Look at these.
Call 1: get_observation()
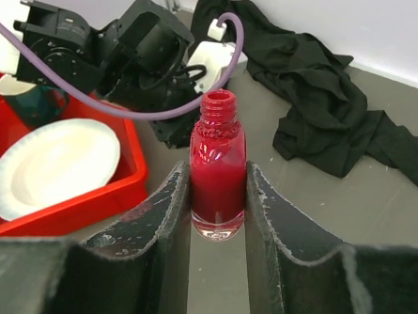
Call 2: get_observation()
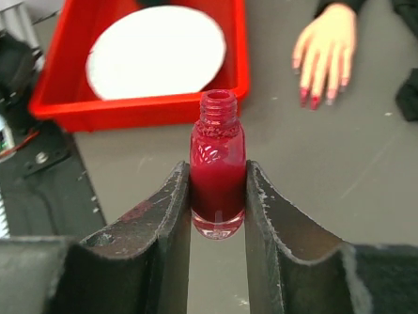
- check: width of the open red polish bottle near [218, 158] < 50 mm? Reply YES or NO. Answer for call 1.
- YES
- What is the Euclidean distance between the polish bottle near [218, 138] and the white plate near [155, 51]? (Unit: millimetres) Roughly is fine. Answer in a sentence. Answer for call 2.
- The direct distance between the polish bottle near [218, 138] and the white plate near [155, 51] works out to 503 mm.
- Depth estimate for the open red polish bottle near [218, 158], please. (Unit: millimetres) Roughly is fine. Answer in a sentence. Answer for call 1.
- The camera is separated from the open red polish bottle near [218, 158] by 122 mm.
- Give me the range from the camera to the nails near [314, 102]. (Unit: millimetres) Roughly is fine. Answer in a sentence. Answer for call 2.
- The nails near [314, 102] lie at roughly 527 mm from the camera.
